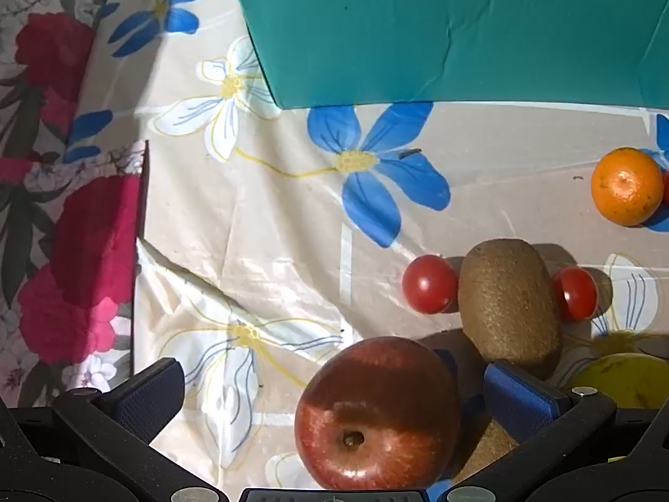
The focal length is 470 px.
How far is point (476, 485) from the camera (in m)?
0.062
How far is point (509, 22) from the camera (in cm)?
21.0
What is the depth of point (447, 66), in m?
0.245
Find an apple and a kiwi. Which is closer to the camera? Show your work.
Apple: pixel (378, 416), depth ≈ 15.9 cm
Kiwi: pixel (506, 298), depth ≈ 18.6 cm
Depths: 15.9 < 18.6
Closer: apple
